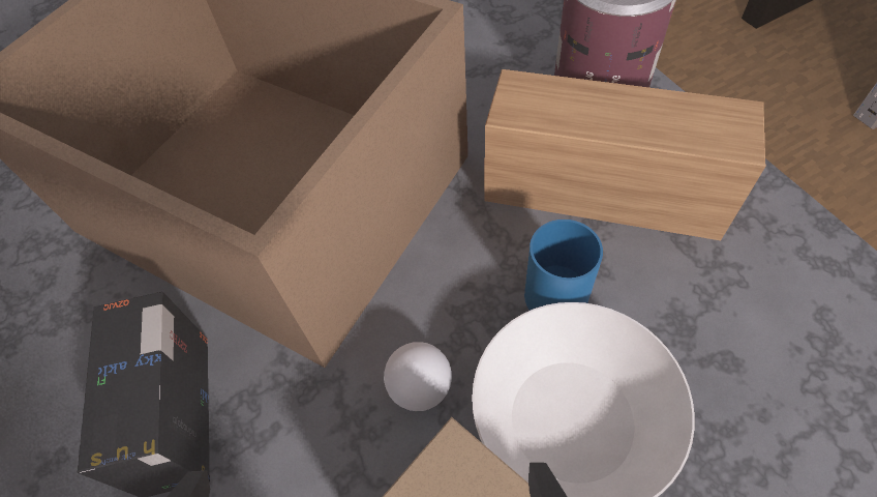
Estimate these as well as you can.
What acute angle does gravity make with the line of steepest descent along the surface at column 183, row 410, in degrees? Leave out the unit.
0
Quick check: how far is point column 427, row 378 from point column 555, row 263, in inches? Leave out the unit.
4.8
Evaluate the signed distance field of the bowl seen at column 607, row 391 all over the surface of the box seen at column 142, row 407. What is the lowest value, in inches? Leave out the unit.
6.1
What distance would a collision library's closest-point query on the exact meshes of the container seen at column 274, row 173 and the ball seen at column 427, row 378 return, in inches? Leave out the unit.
1.6
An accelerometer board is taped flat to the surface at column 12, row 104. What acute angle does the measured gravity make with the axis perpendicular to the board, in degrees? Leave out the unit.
90
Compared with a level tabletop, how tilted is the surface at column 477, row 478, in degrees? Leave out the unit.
0
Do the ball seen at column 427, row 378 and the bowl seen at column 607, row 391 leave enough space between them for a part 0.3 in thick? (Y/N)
Y
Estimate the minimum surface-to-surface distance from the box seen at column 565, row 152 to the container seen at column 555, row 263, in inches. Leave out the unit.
1.8
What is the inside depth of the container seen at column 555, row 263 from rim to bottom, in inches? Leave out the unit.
2.0
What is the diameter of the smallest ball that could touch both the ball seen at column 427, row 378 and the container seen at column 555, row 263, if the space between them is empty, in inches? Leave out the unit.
2.6
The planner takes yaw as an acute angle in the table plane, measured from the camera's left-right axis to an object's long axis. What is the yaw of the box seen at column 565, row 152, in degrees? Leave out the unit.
15
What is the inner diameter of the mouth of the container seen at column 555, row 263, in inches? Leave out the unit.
1.5
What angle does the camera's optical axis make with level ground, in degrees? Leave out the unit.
57
